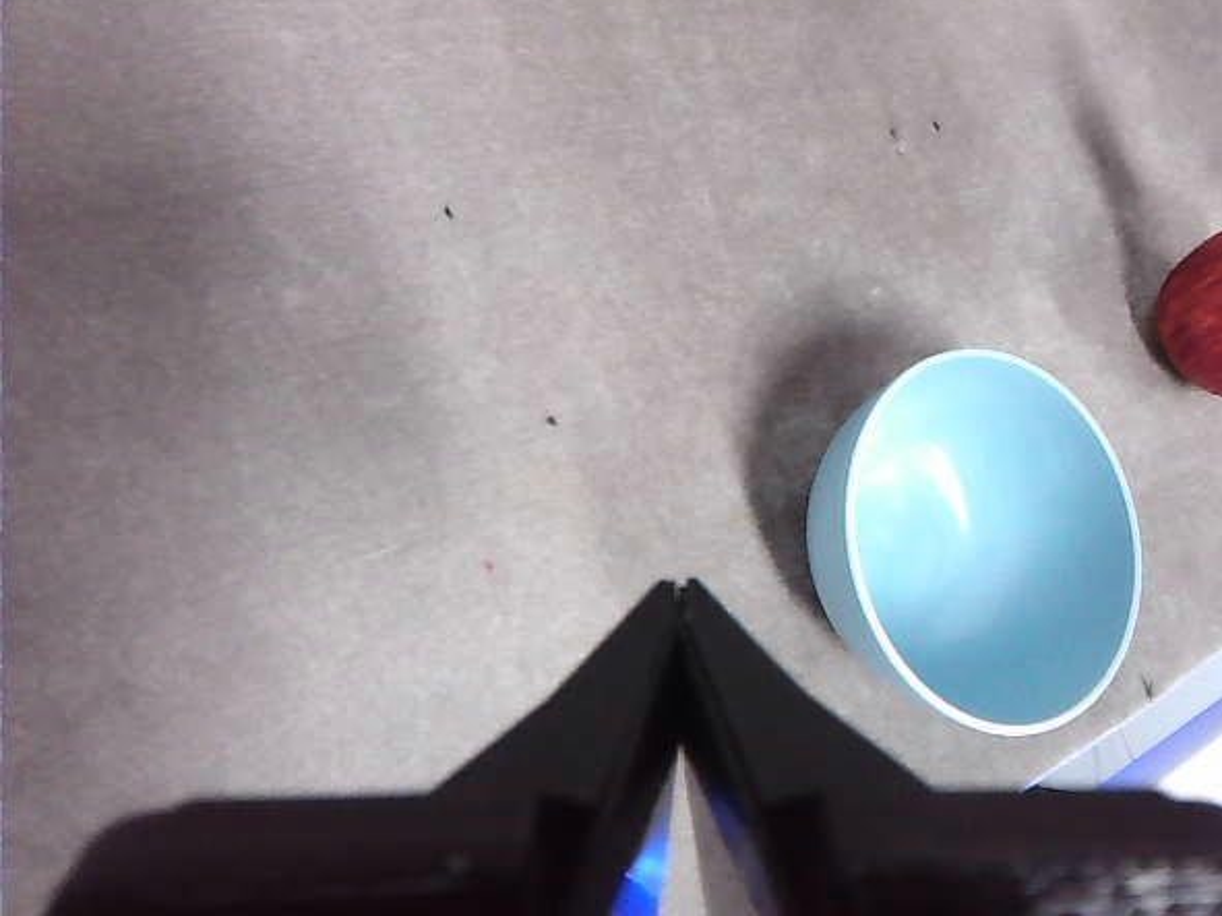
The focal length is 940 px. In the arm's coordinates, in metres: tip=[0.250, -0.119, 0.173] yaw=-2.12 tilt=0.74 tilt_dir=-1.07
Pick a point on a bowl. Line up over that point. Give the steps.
Bowl: pixel (972, 538)
Going straight down, the gripper lands at: (445, 667)
Gap right in the picture ≈ 0.192 m
Gap up in the picture ≈ 0.046 m
Picture right, in the arm's axes = (cos(yaw), sin(yaw)) = (cos(-2.12), sin(-2.12)) = (-0.522, -0.853)
Picture up, in the arm's axes = (-sin(yaw), cos(yaw)) = (0.853, -0.522)
Move = gap right × picture right + gap up × picture up = 0.192 × (-0.522, -0.853) + 0.046 × (0.853, -0.522) = (-0.061, -0.188) m
Target = tip + move = (0.250, -0.119) + (-0.061, -0.188) = (0.189, -0.307) m
Length of the move = √((-0.061)² + (-0.188)²) = 0.198 m
Lined up before the move (within 0.02 m)? 0.198 ≥ 0.02, so no
